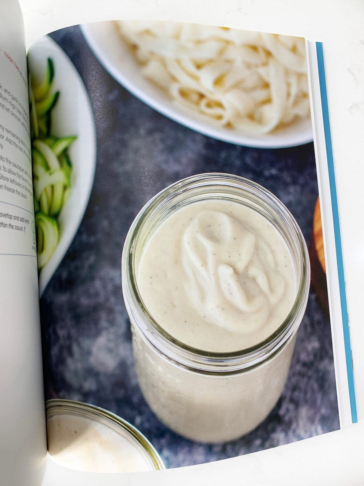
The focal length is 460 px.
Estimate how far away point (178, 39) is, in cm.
26.6
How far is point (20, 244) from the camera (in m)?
0.235
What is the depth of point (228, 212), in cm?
26.3
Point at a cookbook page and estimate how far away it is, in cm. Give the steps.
Pixel: (188, 242)
Opposite edges: (154, 24), (208, 460)
Span in pixels = √((208 − 154)² + (460 − 24)²) = 439 px
Physical span ≈ 24.5 cm
Distance from the camera = focal length × physical span ÷ span in pixels = 460 × 24.5 ÷ 439 = 25.7 cm
